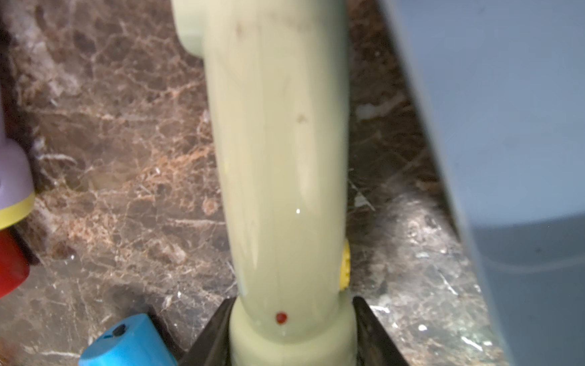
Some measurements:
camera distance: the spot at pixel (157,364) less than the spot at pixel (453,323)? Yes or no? No
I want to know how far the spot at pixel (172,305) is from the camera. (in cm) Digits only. 13.5
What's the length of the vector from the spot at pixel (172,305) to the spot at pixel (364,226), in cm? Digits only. 12.2
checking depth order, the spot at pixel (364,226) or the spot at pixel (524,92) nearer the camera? spot at pixel (524,92)
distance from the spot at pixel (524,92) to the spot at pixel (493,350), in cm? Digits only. 9.9
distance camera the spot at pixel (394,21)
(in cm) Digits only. 6.3
